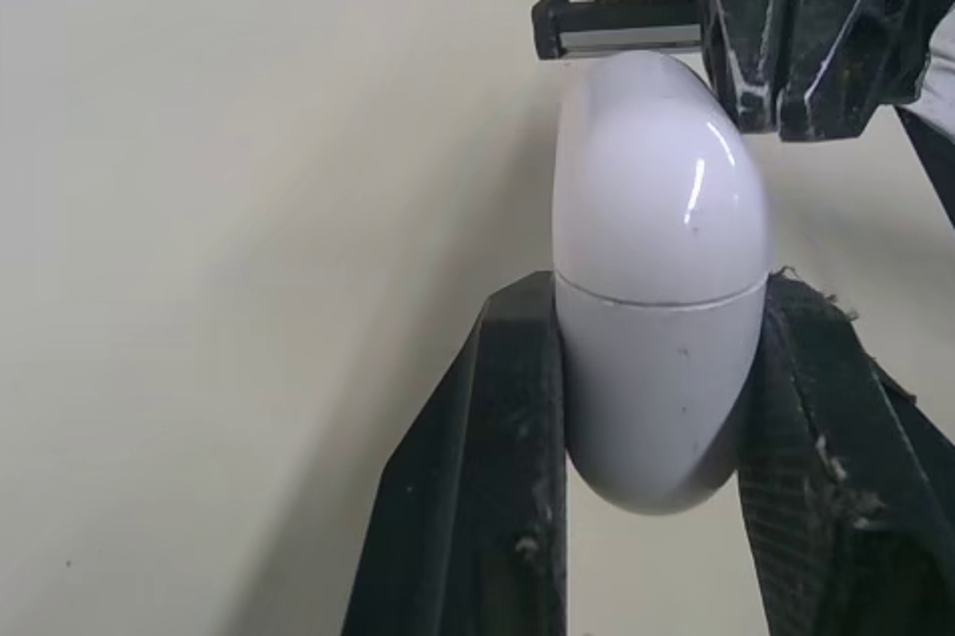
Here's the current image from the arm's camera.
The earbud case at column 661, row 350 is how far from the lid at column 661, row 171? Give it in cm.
1.6 cm.
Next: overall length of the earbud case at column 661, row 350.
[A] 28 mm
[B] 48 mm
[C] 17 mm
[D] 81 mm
[B] 48 mm
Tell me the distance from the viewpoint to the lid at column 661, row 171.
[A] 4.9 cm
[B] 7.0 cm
[B] 7.0 cm
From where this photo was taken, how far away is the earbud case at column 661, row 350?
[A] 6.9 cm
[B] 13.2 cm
[A] 6.9 cm
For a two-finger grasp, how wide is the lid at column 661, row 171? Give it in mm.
20 mm.
